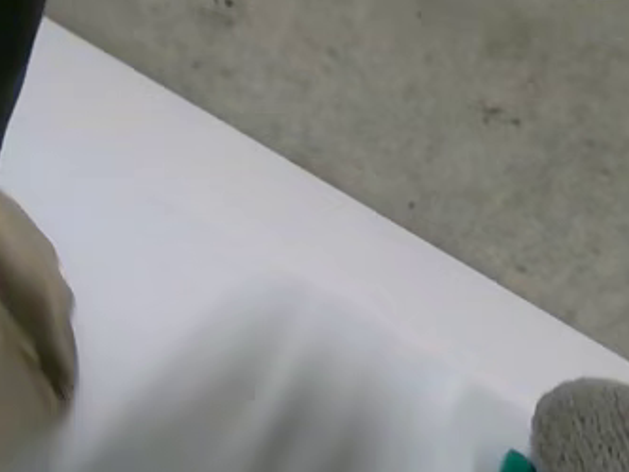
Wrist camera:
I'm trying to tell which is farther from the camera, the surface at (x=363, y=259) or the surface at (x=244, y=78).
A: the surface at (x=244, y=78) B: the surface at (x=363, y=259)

A

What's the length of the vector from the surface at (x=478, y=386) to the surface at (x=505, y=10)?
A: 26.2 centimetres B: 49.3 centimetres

A

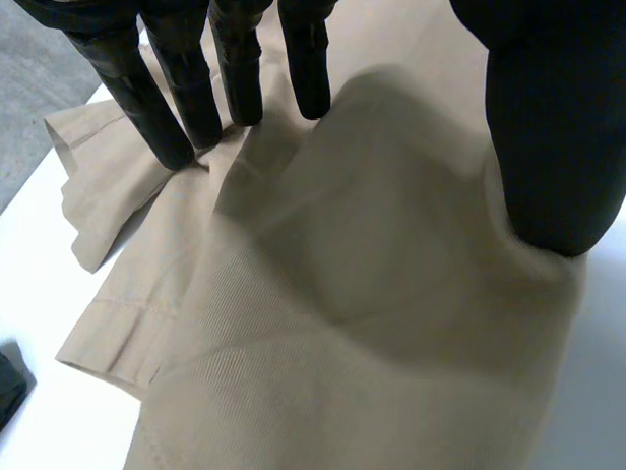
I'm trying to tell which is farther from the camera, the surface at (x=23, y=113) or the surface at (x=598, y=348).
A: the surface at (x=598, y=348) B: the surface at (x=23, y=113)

B

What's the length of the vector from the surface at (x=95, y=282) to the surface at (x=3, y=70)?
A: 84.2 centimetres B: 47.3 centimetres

B

